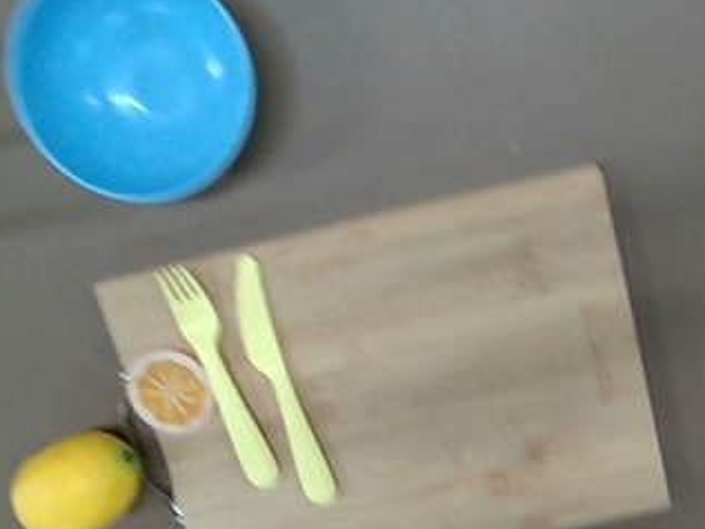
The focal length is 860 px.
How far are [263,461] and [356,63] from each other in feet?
0.87

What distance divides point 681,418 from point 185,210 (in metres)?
0.35

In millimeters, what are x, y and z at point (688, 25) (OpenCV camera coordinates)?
(200, -144, 495)

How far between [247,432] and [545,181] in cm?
25.5

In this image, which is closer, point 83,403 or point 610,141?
point 610,141

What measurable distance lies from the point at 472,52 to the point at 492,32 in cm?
1.7

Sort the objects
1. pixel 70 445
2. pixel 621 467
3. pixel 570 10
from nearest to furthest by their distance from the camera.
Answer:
pixel 570 10
pixel 621 467
pixel 70 445

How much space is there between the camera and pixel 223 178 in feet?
1.86

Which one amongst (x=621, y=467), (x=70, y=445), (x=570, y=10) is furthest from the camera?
(x=70, y=445)

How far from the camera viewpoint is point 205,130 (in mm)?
542

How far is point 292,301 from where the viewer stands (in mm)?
563

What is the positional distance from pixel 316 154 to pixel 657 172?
21.3 cm

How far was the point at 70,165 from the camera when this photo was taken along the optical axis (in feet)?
1.74

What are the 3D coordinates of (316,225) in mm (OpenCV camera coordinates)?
(-21, -25, 563)

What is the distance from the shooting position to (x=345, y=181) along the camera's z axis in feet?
1.81

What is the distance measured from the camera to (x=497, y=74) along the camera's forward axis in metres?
0.52

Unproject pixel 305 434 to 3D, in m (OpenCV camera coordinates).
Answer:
(-0.029, 0.113, 0.579)

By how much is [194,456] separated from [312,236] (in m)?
0.17

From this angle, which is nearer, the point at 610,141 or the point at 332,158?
the point at 610,141

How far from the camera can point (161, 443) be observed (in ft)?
1.98

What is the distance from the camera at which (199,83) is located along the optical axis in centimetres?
54.4

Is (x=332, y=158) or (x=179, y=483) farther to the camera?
(x=179, y=483)

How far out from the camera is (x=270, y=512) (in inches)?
23.65
